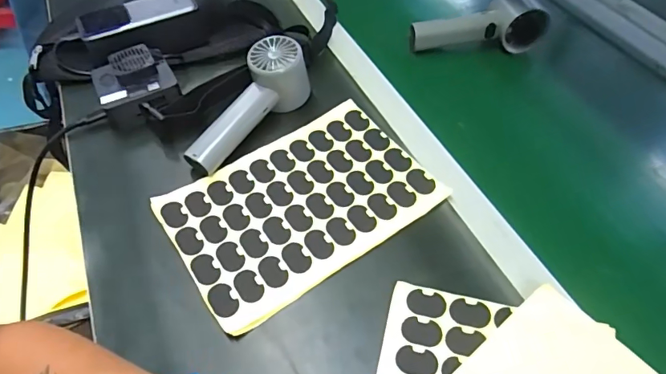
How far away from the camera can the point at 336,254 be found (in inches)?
14.54

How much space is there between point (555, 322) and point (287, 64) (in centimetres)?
32.3

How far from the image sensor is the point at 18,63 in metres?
1.79

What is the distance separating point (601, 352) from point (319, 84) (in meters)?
0.36

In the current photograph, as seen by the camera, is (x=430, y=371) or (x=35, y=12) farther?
(x=35, y=12)

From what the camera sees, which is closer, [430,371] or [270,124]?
[430,371]

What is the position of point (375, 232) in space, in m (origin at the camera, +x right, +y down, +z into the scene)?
(0.036, 0.038, 0.380)

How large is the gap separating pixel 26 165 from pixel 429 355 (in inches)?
33.08

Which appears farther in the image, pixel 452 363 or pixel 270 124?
pixel 270 124

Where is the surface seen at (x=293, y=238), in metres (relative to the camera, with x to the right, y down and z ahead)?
(-0.034, 0.044, 0.380)

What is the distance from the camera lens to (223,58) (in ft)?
1.76

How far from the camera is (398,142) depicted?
1.431 feet

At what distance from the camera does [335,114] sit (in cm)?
46.3

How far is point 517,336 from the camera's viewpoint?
31.8 cm

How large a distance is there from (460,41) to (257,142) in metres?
0.27

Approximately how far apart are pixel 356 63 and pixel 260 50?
120 mm

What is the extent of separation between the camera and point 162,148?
46.1 cm

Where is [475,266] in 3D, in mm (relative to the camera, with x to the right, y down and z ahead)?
(113, 63, 357)

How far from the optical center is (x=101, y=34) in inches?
19.01

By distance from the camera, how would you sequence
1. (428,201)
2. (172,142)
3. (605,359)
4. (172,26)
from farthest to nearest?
(172,26) > (172,142) > (428,201) > (605,359)

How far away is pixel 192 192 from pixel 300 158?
10.5 centimetres

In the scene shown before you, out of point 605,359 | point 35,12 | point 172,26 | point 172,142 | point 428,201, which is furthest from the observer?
point 35,12

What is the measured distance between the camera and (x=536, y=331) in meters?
0.32
